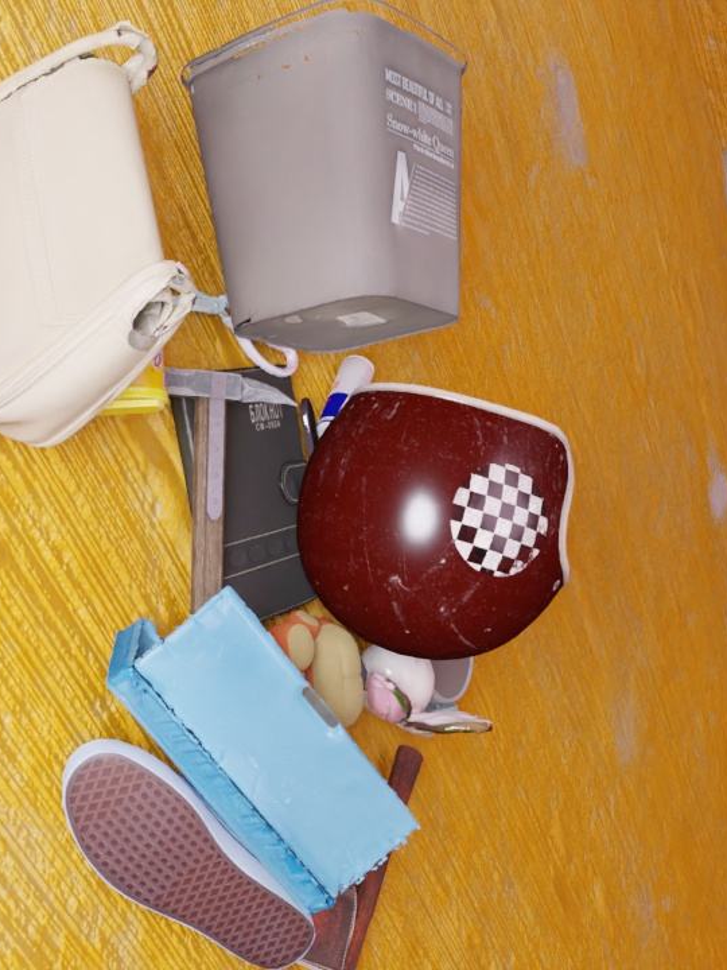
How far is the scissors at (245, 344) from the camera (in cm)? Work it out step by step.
Edges: (194, 295), (294, 373)
True size across the view ≈ 10.4 cm
Size in pixels = √((294 - 194)² + (373 - 295)²) = 127 px
Focal length ≈ 1240 px
Distance = focal length × true size / size in pixels = 1240 × 10.4 / 127 = 101.5 cm
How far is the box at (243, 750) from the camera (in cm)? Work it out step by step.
Edges: (140, 619), (359, 883)
True size across the view ≈ 24.1 cm
Size in pixels = √((359 - 140)² + (883 - 619)²) = 343 px
Distance = focal length × true size / size in pixels = 1240 × 24.1 / 343 = 87.1 cm
